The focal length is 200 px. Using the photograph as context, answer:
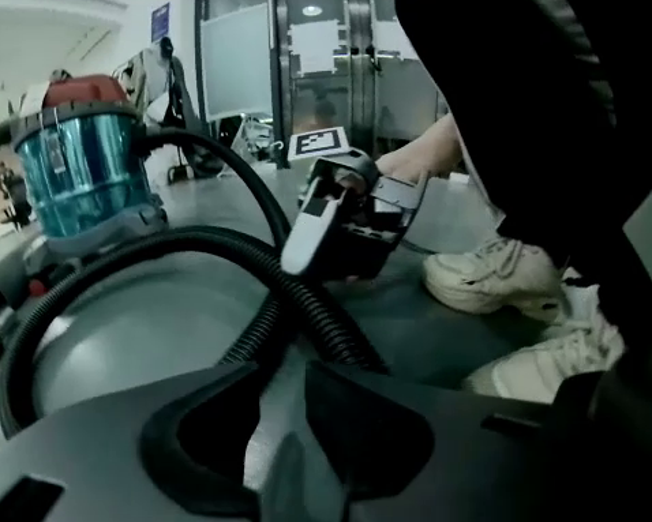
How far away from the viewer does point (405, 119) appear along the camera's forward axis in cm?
175.2

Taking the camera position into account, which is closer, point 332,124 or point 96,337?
point 96,337

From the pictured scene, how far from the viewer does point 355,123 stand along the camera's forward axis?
1.811 meters

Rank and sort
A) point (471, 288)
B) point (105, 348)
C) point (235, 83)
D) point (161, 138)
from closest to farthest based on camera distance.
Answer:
point (105, 348)
point (471, 288)
point (161, 138)
point (235, 83)

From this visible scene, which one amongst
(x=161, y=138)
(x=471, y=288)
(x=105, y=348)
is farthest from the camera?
(x=161, y=138)

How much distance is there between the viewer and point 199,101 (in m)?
1.710

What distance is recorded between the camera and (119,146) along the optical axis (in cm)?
26.5

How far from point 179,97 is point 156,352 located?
7.695 ft

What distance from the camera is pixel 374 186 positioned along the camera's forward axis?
20.2cm

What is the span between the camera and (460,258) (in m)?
0.296

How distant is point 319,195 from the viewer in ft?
0.623

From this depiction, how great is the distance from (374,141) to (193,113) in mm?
1802

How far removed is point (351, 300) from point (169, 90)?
2.388 metres

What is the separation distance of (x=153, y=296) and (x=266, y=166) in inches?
81.44

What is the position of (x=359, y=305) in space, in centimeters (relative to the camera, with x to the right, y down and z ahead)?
(4.6, 6.0, 27.9)

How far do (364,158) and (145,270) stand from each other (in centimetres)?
42.3

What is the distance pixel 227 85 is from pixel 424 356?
2.773 m

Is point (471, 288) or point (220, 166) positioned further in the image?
point (220, 166)

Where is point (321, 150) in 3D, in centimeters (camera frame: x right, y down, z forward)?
(-0.2, -11.3, 19.9)

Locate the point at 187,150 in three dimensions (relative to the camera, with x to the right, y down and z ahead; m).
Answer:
(-1.312, -1.120, 1.592)

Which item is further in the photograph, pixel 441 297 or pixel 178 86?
pixel 178 86

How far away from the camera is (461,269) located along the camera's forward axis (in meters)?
0.275

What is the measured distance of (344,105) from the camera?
1.738 meters
